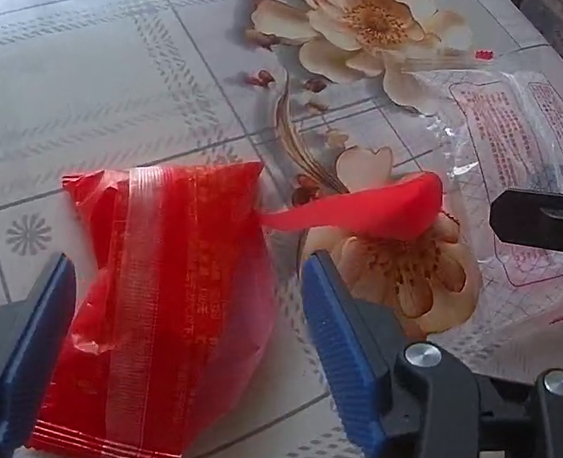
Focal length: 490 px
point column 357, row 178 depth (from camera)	192 mm.
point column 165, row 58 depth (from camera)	190 mm.
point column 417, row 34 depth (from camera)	247 mm.
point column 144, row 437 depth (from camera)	118 mm.
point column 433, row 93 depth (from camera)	227 mm.
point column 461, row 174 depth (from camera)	201 mm.
